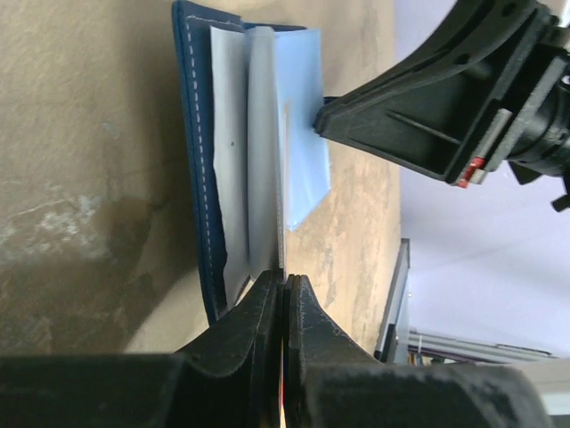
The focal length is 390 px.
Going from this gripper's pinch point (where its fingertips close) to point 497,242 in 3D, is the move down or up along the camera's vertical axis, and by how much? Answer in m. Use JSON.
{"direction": "down", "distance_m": 0.029}

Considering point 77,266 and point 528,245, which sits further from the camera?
point 528,245

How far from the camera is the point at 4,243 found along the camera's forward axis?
0.307 ft

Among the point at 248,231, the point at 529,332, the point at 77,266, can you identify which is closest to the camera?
the point at 77,266

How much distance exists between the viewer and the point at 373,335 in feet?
1.778

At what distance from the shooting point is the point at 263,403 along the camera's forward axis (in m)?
0.070

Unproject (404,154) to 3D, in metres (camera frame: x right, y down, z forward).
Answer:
(0.070, -0.035, 0.221)

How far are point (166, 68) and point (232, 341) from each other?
10.0 centimetres

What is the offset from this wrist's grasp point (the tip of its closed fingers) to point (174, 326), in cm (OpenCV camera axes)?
(-4.4, 1.8, 0.2)

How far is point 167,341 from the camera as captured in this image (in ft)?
0.487

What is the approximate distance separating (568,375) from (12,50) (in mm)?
569

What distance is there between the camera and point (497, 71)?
0.196 meters

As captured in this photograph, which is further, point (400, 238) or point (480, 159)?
point (400, 238)

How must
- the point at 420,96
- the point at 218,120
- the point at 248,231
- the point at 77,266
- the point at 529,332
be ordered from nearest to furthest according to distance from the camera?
the point at 77,266
the point at 218,120
the point at 248,231
the point at 420,96
the point at 529,332

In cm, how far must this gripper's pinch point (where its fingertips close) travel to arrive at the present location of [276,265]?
0.8

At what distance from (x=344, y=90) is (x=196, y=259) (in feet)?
0.734

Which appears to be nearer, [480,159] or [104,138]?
[104,138]

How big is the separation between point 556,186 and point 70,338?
0.695 metres

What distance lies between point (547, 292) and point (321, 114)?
2.447 feet

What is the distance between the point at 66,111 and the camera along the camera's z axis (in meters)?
0.105

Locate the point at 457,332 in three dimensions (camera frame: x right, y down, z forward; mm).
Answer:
(408, 279, 882)

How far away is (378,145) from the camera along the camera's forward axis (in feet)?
0.709

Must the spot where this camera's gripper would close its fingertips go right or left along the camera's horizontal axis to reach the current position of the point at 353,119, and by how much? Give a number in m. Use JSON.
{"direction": "right", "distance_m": 0.036}

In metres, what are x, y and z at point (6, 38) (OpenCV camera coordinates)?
(-0.064, -0.040, 0.091)

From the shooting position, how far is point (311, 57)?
7.85 inches

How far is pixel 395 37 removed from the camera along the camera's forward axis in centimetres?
52.2

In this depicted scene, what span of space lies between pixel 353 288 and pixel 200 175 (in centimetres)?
31.3
